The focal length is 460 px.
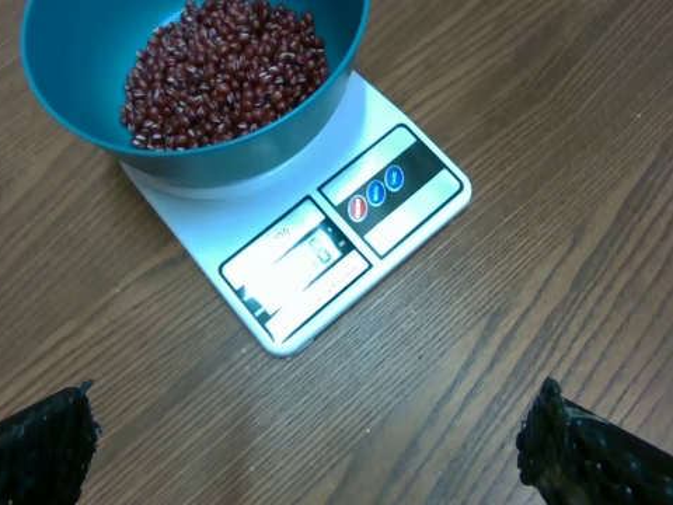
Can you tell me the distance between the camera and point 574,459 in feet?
0.272

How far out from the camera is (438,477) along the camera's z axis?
9.05 inches

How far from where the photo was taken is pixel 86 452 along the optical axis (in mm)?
92

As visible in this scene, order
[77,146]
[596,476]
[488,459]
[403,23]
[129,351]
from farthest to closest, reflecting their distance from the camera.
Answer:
1. [403,23]
2. [77,146]
3. [129,351]
4. [488,459]
5. [596,476]

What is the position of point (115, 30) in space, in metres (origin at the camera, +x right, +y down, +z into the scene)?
(-0.130, -0.131, 0.262)

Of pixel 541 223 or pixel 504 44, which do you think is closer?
pixel 541 223

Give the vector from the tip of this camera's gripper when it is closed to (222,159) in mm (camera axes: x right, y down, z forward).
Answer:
(-45, -75, 102)

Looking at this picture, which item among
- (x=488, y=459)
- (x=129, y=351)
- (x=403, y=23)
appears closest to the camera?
(x=488, y=459)

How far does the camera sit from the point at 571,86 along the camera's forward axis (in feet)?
1.005

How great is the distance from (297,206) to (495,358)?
0.137 m

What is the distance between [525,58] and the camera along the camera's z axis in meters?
0.315

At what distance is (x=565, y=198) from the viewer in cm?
27.9

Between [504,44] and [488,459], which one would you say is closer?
[488,459]

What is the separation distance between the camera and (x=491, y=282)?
263mm

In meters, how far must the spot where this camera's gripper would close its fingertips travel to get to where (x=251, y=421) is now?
0.162

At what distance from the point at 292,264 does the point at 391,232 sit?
59mm

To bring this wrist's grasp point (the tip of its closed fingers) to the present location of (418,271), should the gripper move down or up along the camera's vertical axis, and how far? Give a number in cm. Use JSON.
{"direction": "up", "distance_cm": 2.3}

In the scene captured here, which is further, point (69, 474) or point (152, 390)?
point (152, 390)

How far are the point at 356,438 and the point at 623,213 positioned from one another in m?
0.202

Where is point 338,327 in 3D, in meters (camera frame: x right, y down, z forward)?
(0.001, 0.042, 0.257)

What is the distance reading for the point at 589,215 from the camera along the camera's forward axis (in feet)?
0.902

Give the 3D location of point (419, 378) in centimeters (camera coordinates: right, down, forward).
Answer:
(4.5, 6.8, 24.6)

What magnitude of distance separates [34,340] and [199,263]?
112mm

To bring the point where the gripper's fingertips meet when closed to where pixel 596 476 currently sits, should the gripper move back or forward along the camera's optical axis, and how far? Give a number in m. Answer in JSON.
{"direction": "back", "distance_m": 0.018}

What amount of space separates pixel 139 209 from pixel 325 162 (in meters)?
0.125

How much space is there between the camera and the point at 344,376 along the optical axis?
24.8cm

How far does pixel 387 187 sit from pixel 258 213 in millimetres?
76
